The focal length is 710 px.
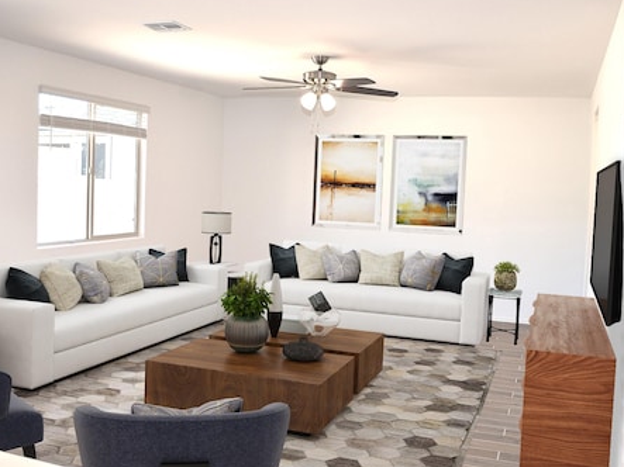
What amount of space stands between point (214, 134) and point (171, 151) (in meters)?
1.15

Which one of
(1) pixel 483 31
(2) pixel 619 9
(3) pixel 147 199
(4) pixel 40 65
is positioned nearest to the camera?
(2) pixel 619 9

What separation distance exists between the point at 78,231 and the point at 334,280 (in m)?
2.73

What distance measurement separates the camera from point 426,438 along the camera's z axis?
431 cm

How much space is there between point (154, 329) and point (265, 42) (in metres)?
2.63

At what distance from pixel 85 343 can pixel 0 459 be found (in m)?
4.03

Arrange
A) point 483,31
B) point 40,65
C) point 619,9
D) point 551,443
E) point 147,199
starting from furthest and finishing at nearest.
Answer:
1. point 147,199
2. point 40,65
3. point 483,31
4. point 619,9
5. point 551,443

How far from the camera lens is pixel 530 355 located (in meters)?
3.09

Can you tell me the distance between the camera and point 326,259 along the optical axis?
778 cm

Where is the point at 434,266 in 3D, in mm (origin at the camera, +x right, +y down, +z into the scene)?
(1268, 343, 7399)

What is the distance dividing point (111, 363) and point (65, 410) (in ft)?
3.83

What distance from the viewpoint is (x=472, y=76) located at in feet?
23.6

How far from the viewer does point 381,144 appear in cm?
906

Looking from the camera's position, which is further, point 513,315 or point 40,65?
point 513,315

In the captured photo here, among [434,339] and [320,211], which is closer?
[434,339]

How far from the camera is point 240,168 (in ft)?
32.0

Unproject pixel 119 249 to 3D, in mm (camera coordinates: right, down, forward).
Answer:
(-2083, 175, 7607)

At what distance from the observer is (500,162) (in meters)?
8.58

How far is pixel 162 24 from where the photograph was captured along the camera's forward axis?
5301 mm

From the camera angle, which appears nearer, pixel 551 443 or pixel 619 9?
pixel 551 443

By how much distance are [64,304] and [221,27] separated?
2.46 metres

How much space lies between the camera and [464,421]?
183 inches

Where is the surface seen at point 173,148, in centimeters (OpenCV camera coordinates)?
(-168, -104, 861)
